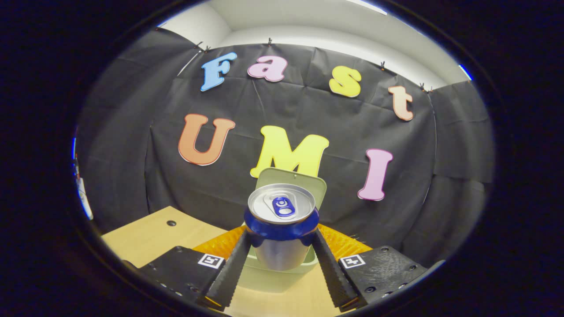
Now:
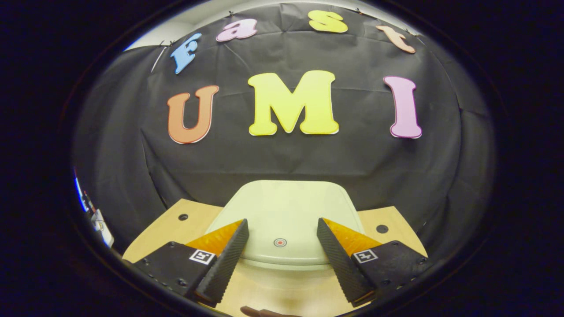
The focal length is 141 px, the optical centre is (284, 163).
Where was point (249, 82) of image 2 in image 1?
[262, 130]
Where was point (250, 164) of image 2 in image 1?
[242, 197]
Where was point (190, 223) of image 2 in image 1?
[178, 230]
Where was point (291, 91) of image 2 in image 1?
[292, 150]
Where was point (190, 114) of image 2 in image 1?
[203, 139]
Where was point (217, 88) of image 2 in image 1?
[233, 124]
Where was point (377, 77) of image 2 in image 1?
[362, 148]
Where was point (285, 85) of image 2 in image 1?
[289, 143]
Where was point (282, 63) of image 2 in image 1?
[293, 120]
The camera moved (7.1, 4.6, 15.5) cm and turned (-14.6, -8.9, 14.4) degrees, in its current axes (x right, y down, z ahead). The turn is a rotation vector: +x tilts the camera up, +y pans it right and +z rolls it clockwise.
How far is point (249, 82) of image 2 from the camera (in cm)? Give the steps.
Match in image 1: (262, 130)
Lens distortion: too large to triangulate
Depth by eye ≈ 47.1 cm
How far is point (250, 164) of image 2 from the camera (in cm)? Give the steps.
Match in image 1: (242, 197)
Lens distortion: too large to triangulate
Depth by eye ≈ 57.2 cm
